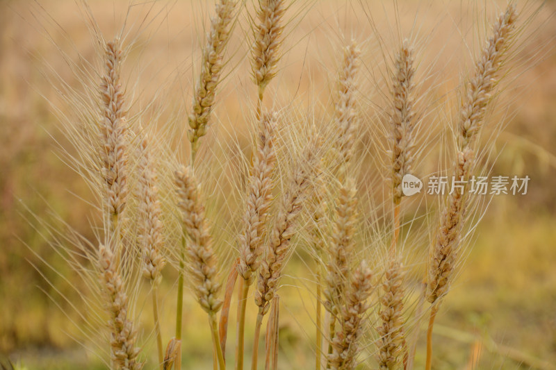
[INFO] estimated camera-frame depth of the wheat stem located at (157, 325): 0.34 metres
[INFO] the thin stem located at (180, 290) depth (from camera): 0.34 metres
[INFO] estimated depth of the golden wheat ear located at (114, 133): 0.33 metres
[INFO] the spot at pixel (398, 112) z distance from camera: 0.35 metres
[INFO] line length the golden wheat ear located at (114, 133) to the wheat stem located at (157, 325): 0.09 metres
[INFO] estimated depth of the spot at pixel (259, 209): 0.32 metres
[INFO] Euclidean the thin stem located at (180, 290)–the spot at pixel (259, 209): 0.06 metres
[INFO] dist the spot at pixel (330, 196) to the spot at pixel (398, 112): 0.06 metres
